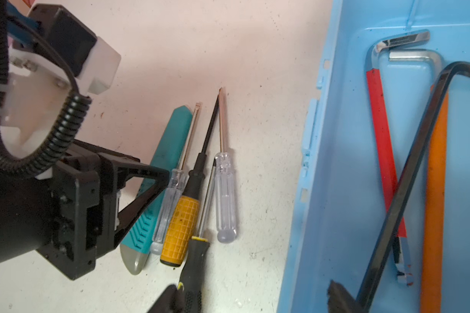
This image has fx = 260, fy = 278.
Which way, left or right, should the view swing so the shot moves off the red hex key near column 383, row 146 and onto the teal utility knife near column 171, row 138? Left
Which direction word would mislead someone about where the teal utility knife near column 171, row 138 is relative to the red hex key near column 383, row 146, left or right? Right
